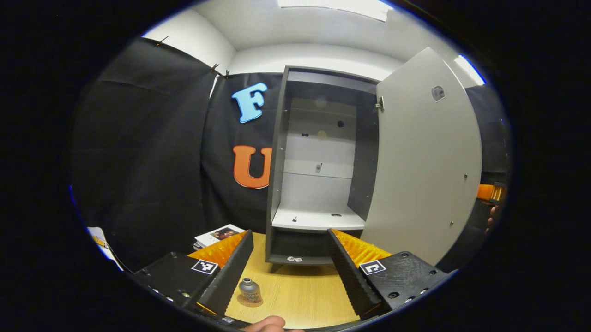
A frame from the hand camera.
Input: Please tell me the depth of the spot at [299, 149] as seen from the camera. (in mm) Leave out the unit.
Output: 681
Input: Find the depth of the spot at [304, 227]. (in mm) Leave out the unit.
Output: 434
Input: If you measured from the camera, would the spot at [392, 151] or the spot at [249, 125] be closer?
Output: spot at [392, 151]
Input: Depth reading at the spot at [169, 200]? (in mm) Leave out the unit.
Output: 600
